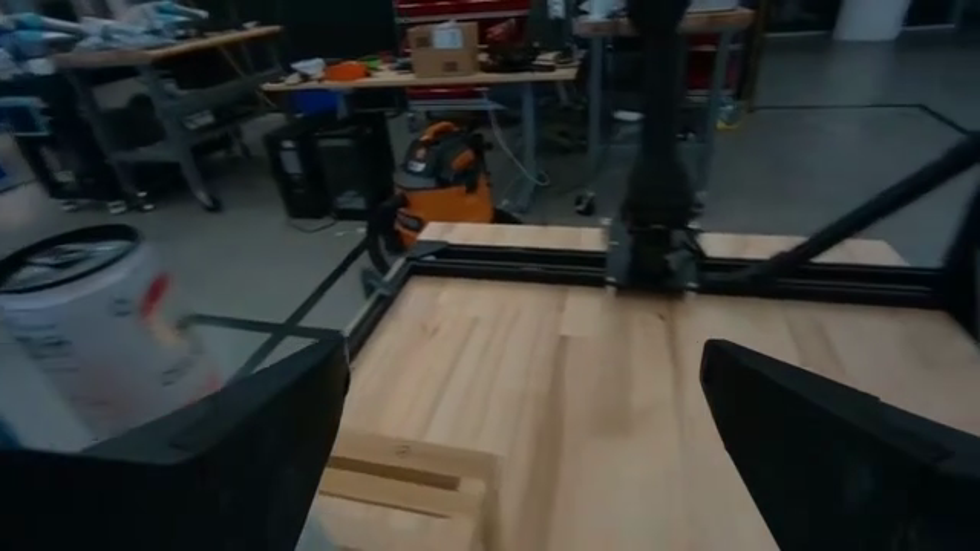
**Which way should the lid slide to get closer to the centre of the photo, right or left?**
Right

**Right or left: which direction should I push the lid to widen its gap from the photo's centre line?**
Left

